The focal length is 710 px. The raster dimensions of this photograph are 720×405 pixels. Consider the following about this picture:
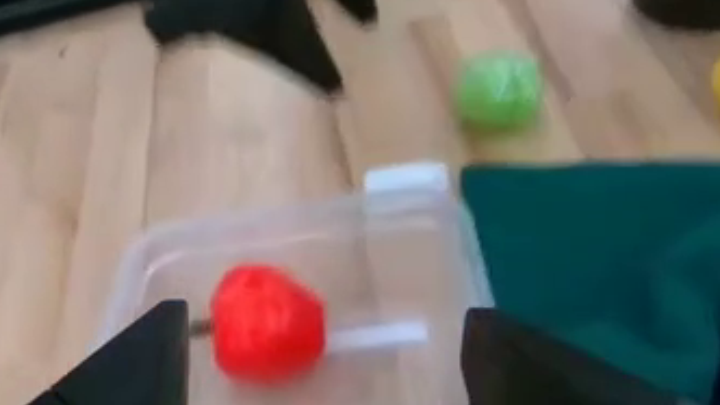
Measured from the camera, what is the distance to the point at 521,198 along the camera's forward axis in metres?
0.41

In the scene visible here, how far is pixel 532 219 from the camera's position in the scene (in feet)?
1.33

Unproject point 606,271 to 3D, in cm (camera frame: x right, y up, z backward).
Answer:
(12.1, -3.5, -37.5)

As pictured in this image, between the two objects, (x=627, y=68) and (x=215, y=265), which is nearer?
(x=215, y=265)

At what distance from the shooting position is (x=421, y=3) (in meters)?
0.57

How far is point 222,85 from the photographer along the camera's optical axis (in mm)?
533

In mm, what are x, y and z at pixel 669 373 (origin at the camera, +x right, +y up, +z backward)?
(109, -62, -270)

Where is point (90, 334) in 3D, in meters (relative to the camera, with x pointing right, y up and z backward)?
(-0.157, -0.077, -0.390)

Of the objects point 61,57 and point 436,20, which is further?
point 61,57

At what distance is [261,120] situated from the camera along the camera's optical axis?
498 millimetres

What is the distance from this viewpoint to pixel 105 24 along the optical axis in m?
0.62

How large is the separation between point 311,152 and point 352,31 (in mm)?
136

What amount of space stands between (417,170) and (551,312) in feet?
0.41

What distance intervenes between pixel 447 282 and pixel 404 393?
0.225 ft

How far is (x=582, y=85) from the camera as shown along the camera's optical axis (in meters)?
0.48

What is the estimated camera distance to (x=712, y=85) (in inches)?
17.28

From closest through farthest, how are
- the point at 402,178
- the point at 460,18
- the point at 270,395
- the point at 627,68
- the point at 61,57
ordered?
the point at 270,395, the point at 402,178, the point at 627,68, the point at 460,18, the point at 61,57

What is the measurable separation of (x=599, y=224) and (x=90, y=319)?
0.29 m

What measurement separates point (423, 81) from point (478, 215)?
0.13 metres

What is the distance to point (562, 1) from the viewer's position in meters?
0.54

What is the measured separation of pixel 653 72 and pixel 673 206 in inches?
4.67

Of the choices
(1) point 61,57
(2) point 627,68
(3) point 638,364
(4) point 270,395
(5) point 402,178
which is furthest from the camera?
(1) point 61,57

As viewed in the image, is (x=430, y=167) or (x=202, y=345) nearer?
(x=202, y=345)
